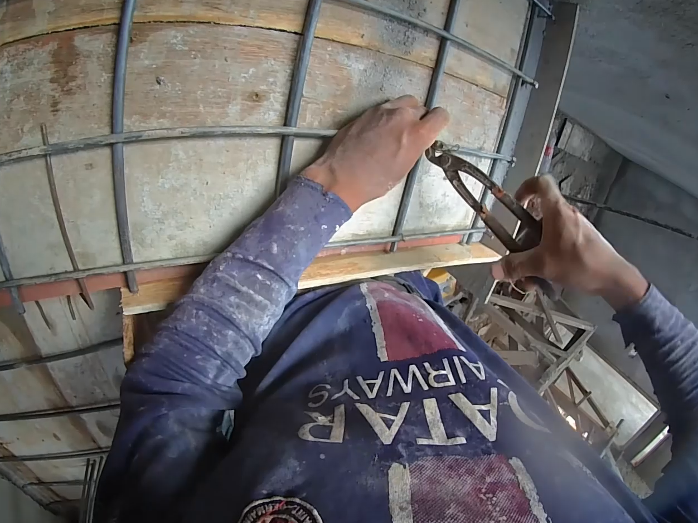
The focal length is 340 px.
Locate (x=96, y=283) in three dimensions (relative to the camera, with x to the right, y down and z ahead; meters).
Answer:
(-0.258, 0.021, 0.279)

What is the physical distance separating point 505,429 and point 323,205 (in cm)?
22.6

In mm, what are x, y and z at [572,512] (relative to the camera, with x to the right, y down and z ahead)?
(125, 140, 121)

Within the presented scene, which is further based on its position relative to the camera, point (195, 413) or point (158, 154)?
point (158, 154)

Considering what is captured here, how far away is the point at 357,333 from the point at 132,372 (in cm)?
20.2

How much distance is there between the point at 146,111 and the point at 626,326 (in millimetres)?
485

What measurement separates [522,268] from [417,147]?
0.16 m

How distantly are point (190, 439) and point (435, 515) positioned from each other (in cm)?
16.6

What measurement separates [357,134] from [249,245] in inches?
5.44

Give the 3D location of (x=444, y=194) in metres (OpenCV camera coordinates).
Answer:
(0.139, -0.099, 0.479)

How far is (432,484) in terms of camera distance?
151 mm

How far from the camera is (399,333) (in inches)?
11.48

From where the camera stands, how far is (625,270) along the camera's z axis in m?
0.24

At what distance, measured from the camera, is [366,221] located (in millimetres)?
423

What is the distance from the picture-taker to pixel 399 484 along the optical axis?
0.494 ft

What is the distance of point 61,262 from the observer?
244 mm

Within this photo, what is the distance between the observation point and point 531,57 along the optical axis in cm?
41.6

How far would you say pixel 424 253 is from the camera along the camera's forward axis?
502mm

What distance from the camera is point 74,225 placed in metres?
0.24
